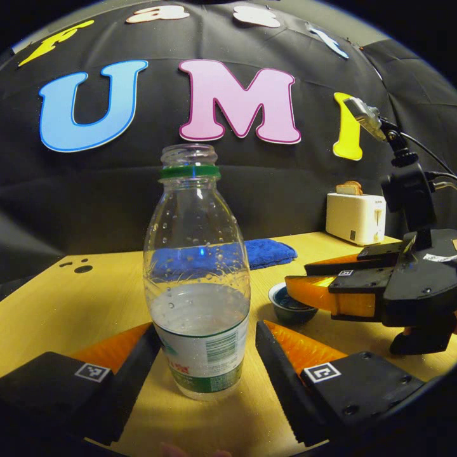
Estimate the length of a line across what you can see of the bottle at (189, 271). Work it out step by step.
Actual size ≈ 5.7 cm
Endpoints: (143, 275), (248, 268)
Size in pixels = √((248 − 143)² + (275 − 268)²) = 105 px
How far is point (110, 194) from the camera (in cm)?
49.4
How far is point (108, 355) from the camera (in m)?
0.091
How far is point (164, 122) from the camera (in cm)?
43.9
